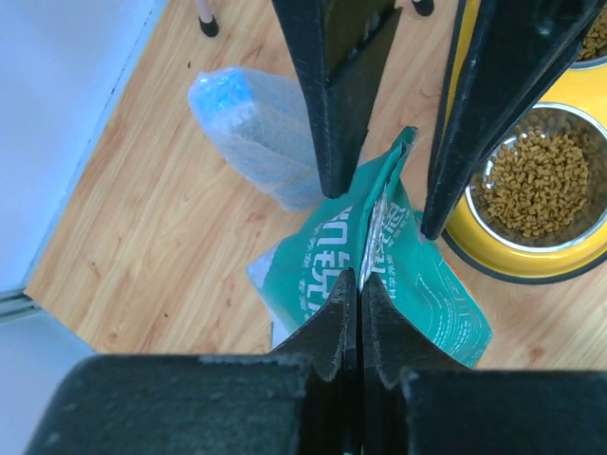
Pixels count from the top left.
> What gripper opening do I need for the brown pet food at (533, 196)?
0.095 meters.
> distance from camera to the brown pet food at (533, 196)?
0.409 meters.
